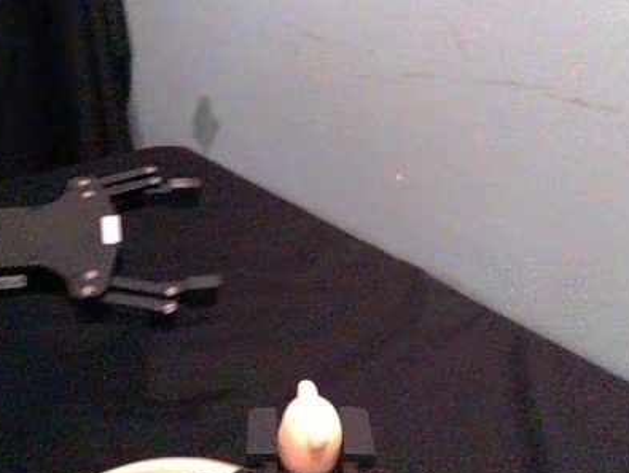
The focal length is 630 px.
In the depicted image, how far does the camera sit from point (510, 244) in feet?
1.589

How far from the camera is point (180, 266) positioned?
22.40 inches

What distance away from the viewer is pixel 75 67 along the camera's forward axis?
878 millimetres

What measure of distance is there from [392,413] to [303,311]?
5.07 inches

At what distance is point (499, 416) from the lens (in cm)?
39.9

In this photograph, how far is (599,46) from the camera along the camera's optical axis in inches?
15.23

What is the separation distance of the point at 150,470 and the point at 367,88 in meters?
0.384

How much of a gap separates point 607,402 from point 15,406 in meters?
0.385

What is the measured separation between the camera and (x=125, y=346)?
1.521 feet

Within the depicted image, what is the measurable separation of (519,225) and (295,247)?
211 mm

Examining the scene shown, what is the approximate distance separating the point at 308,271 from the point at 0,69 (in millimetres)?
595

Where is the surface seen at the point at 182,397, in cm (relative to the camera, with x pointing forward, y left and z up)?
(41.4, 8.8, -10.7)

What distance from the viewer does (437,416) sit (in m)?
0.399

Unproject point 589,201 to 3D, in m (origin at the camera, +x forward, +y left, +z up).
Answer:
(0.423, -0.181, 0.023)

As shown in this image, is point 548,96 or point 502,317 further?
point 502,317

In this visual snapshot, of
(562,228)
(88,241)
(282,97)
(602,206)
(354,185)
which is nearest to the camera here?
(88,241)

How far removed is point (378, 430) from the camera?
1.275ft

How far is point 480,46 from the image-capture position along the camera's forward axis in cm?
45.2

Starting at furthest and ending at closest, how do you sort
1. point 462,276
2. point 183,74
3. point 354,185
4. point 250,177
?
point 183,74 → point 250,177 → point 354,185 → point 462,276

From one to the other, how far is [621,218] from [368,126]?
232 millimetres

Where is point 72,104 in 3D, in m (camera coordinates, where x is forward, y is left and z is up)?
(0.908, 0.360, 0.196)

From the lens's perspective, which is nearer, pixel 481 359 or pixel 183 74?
pixel 481 359

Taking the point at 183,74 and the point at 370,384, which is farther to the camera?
the point at 183,74
